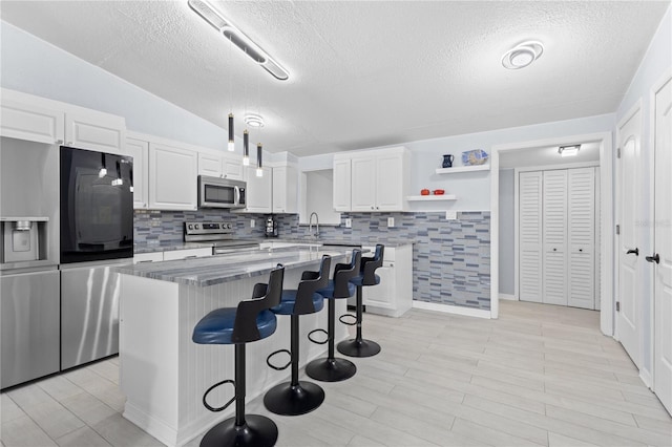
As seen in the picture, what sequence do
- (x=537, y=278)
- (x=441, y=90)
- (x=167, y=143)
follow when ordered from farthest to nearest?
1. (x=537, y=278)
2. (x=167, y=143)
3. (x=441, y=90)

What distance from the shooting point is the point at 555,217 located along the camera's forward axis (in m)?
4.70

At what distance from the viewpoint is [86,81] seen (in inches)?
126

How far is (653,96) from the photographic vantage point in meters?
2.21

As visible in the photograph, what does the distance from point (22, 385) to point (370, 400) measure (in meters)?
2.54

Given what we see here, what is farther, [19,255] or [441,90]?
[441,90]

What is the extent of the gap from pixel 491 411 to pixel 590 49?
270 cm

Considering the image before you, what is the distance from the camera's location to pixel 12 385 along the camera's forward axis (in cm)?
230

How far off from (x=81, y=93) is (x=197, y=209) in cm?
171

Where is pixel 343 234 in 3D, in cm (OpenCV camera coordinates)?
(12, 17, 507)

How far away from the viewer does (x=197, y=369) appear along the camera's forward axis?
5.79 ft

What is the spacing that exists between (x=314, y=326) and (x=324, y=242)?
2193 mm

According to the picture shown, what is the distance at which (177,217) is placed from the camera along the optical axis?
4.25 m

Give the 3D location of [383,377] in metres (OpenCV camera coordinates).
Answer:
(0.36, 1.17, 2.44)

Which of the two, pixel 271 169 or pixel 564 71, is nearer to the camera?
pixel 564 71

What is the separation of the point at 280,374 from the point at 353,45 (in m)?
2.63

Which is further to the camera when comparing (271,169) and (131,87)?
(271,169)

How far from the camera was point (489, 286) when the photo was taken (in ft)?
13.0

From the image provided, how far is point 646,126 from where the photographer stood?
2383 mm

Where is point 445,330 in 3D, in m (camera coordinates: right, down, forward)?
(1.21, 1.17, 3.52)

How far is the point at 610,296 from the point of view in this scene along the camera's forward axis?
11.1 ft

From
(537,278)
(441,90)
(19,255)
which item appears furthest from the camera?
(537,278)

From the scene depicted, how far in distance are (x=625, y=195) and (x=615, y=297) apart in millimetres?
1079
